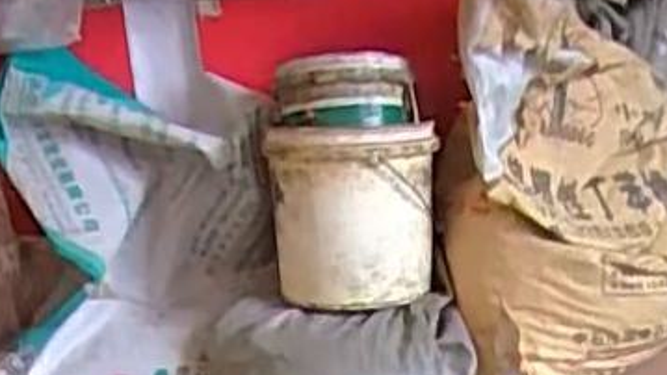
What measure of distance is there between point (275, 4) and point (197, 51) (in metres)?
0.176

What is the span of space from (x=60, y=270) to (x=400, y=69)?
0.610m

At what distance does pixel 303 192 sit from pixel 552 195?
0.449 m

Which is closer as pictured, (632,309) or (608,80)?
(632,309)

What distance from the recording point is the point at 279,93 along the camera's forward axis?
185.1 cm

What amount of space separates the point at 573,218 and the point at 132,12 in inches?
30.12

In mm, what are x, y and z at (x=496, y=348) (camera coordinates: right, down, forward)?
(240, 237, 1581)

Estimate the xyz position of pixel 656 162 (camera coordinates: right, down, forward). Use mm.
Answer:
(568, -44, 1869)

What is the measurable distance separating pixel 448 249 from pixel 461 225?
57 mm

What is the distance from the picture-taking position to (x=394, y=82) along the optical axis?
175.6cm

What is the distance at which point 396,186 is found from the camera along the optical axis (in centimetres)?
165.0

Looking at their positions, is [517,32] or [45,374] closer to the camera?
[45,374]

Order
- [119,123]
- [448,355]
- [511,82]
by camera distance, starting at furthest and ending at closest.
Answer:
[511,82] > [119,123] > [448,355]

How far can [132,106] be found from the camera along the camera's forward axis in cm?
171.6

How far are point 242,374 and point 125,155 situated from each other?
38.3 cm

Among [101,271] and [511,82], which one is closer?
[101,271]

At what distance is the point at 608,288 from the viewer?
5.183ft

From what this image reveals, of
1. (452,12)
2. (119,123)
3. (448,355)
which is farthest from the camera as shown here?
(452,12)

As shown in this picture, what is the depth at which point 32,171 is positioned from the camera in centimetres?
160.5

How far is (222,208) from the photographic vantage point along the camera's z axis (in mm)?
1820

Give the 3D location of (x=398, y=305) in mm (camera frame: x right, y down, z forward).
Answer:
(98, 178, 1626)

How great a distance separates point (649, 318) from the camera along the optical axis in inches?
62.47

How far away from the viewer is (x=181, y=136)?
1.731 meters
